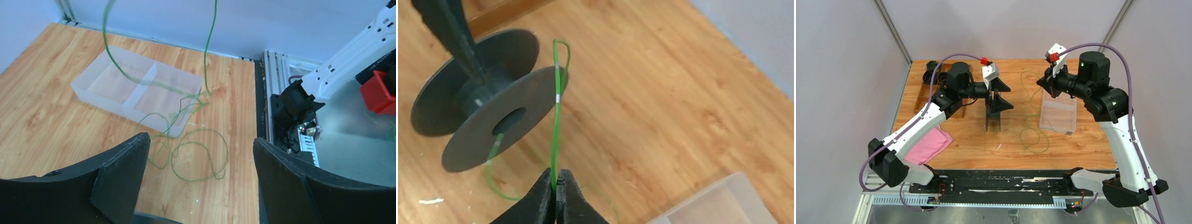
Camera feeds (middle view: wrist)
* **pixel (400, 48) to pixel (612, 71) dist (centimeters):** 36
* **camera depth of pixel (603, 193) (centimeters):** 55
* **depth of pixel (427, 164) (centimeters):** 51
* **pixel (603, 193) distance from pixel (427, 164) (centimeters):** 27
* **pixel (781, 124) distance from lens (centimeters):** 66
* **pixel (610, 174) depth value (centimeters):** 56
